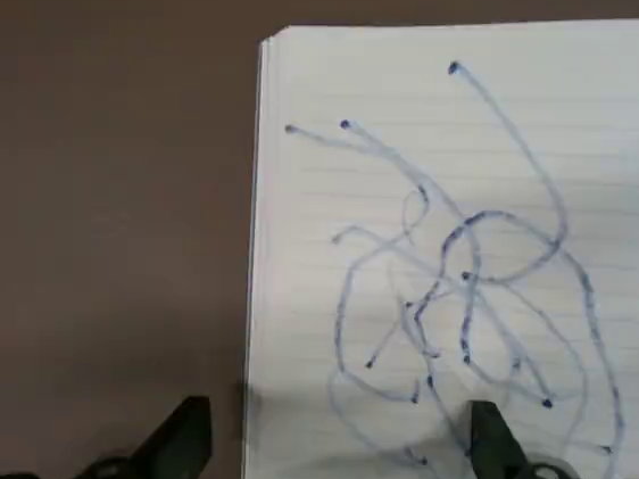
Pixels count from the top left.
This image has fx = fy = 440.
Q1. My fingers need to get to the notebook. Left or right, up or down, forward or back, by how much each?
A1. Right by 0.046 metres, up by 0.070 metres, back by 0.009 metres.

